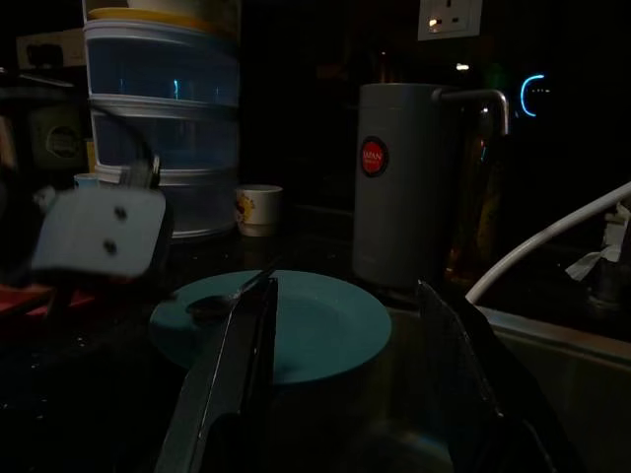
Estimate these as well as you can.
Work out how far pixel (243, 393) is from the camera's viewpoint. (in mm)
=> 69 mm
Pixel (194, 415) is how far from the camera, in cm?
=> 6.5 cm
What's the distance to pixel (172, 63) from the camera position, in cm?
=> 58.2 cm
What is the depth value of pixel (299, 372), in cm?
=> 28.1 cm
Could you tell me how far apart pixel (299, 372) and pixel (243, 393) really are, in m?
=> 0.224 m
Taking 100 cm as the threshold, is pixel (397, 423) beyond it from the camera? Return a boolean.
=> false
